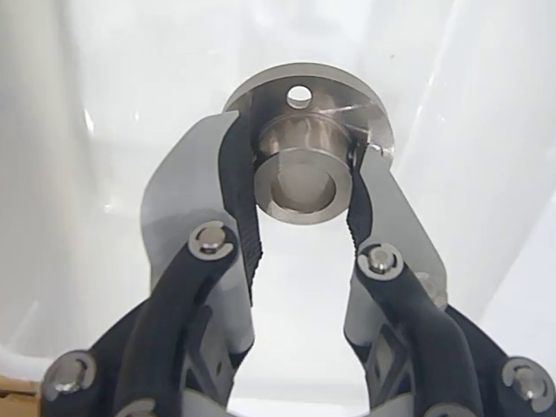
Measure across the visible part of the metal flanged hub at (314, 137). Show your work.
Physical span ≈ 5.1 cm
Edges: (290, 64), (340, 212)
Span in the image = √((340 - 290)² + (212 - 64)²) = 156 px
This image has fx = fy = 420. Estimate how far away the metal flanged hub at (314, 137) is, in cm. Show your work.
Distance from the camera = focal length · physical span / span in the image = 420 · 5.1 / 156 = 13.7 cm
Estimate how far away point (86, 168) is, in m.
0.23
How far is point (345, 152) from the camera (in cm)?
12.5
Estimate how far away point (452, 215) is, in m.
0.22
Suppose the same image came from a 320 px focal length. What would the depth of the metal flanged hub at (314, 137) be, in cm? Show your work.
Distance from the camera = focal length · physical span / span in the image = 320 · 5.1 / 156 = 10.5 cm
